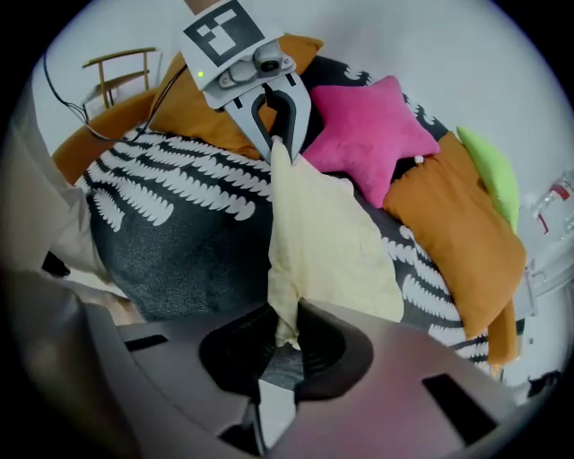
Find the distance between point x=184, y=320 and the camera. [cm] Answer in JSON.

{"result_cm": 12.4}

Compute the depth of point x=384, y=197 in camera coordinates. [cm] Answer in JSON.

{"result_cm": 28.6}

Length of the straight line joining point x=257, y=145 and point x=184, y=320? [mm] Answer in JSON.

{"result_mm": 233}

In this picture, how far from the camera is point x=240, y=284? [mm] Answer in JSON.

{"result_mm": 157}

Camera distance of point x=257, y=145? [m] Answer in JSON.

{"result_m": 0.149}

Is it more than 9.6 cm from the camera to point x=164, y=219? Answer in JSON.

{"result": true}

